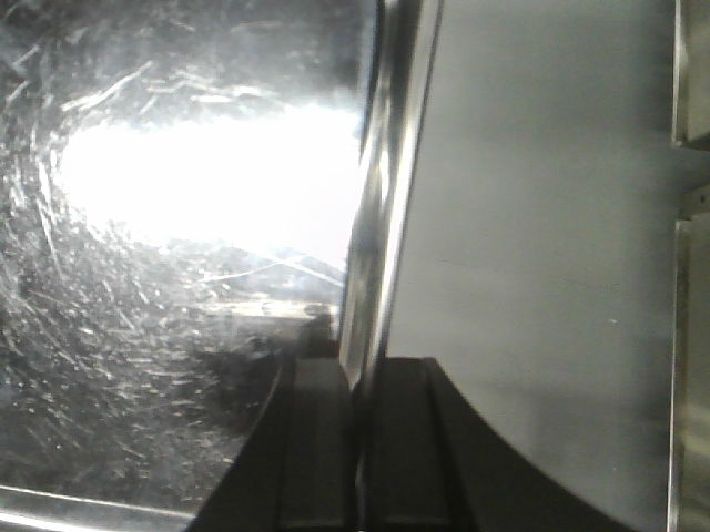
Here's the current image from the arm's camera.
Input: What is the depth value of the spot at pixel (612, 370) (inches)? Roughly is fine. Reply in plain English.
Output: The depth of the spot at pixel (612, 370) is 38 in.
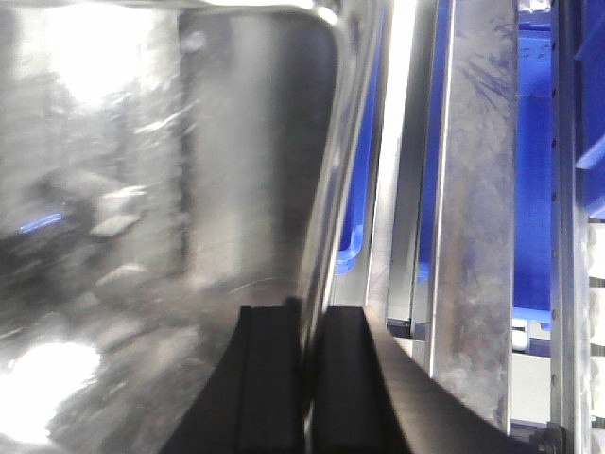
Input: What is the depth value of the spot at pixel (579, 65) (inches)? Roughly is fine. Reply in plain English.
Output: The depth of the spot at pixel (579, 65) is 10 in.
